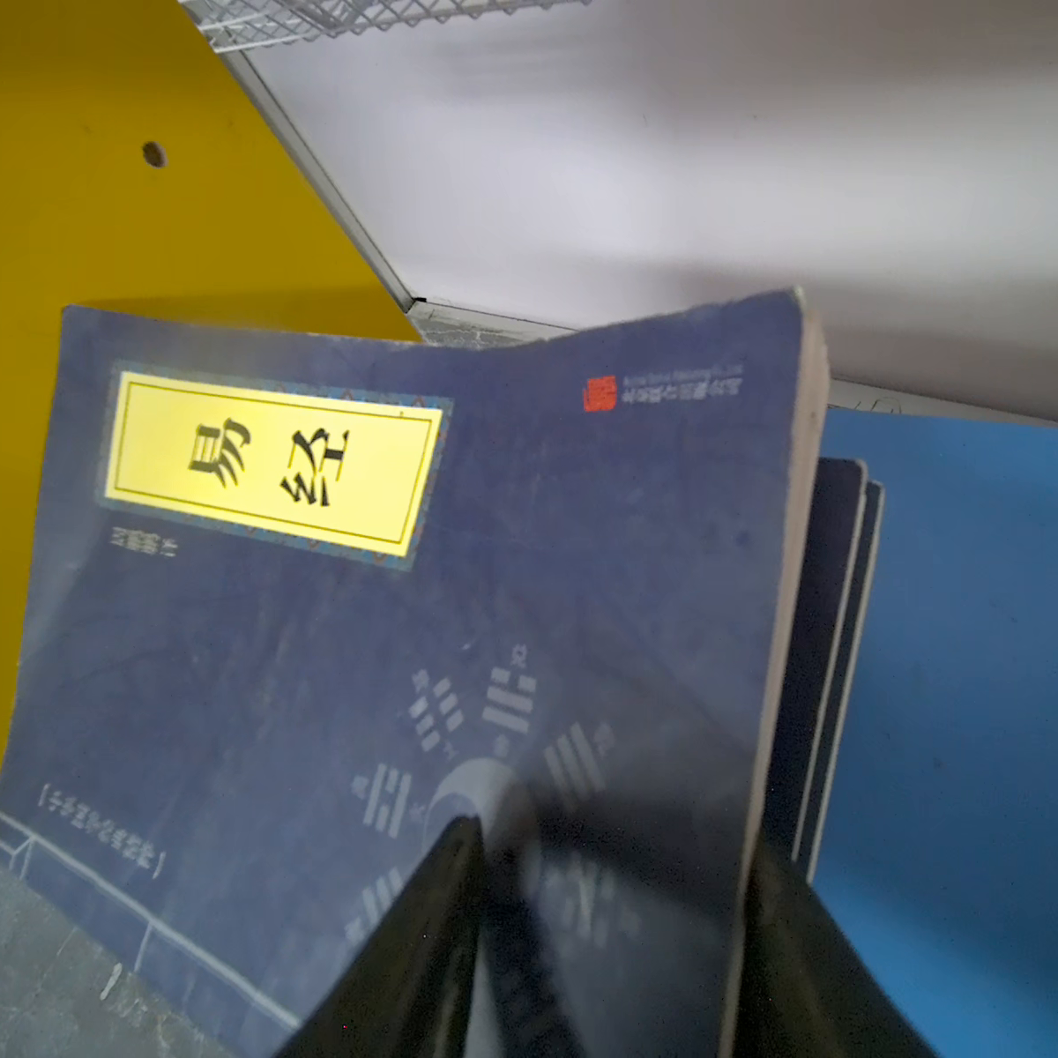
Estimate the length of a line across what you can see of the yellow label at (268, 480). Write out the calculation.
Real span: about 3.0 cm
Opposite edges: (262, 529), (281, 392)
Apparent span = sqrt((281 - 262)^2 + (529 - 392)^2) = 138 px
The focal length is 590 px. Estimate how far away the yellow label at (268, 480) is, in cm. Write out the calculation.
Depth = focal length * real span / apparent span = 590 * 3.0 / 138 = 12.8 cm
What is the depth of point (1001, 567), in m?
0.17
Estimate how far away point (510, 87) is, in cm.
35.4
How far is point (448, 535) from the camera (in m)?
0.12
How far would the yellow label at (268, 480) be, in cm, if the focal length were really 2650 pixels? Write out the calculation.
Depth = focal length * real span / apparent span = 2650 * 3.0 / 138 = 57.6 cm
